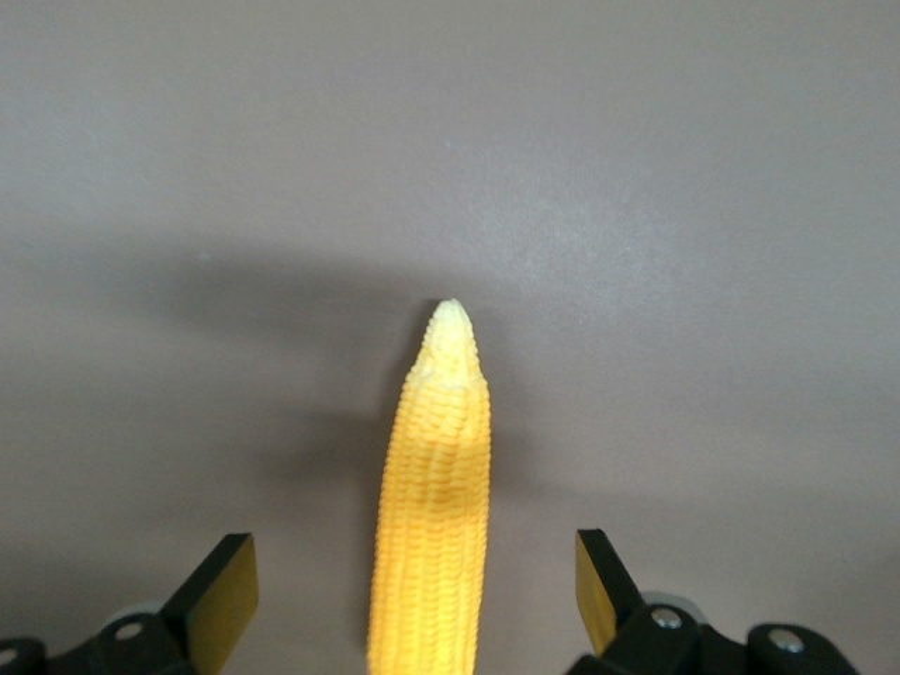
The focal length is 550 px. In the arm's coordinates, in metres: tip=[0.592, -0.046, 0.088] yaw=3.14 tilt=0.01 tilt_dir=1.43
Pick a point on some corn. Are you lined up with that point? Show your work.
Corn: at (432, 509)
Going straight down, the gripper lands at: (423, 487)
Offset right in the picture ≈ 0.003 m
Offset up in the picture ≈ -0.009 m
Picture right, in the arm's axes = (cos(yaw), sin(yaw)) = (cos(3.14), sin(3.14)) = (-1.000, 0.002)
Picture up, in the arm's axes = (-sin(yaw), cos(yaw)) = (-0.002, -1.000)
Move = offset right × picture right + offset up × picture up = 0.003 × (-1.000, 0.002) + (-0.009) × (-0.002, -1.000) = (-0.003, 0.009) m
New position = tip + move = (0.592, -0.046) + (-0.003, 0.009) = (0.589, -0.037) m
Length of the move = √((-0.003)² + 0.009²) = 0.009 m
Lined up (within 0.02 m)? 0.009 < 0.02, so yes
